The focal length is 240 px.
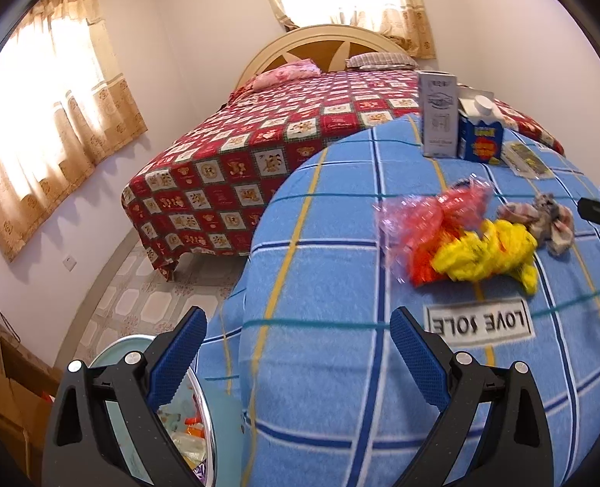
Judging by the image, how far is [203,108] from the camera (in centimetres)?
230.6

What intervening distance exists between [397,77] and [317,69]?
826mm

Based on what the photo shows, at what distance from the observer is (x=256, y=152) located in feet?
1.945

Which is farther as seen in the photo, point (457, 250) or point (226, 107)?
point (226, 107)

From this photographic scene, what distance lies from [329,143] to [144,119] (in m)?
1.986

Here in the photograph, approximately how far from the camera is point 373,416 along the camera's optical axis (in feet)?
0.325

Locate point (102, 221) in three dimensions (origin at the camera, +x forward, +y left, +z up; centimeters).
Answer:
(126.5, 141.4, 15.8)

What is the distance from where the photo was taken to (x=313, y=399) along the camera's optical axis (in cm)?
11.5

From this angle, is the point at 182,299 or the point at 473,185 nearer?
the point at 473,185

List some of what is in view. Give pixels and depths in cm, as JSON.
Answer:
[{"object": "red patchwork bedspread", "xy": [259, 152], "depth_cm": 58.9}, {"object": "sewn label reading LOVE SOLE", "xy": [478, 322], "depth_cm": 12.4}]

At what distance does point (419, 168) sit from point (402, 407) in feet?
0.879

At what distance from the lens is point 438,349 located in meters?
0.071

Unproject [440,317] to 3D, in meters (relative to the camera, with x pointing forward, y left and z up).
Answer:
(0.137, -0.097, -0.051)

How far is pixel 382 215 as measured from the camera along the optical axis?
179mm

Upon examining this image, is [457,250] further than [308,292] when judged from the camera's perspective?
No

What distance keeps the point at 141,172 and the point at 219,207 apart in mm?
382

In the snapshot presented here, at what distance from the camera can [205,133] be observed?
0.846 metres

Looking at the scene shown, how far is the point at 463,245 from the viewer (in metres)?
0.129
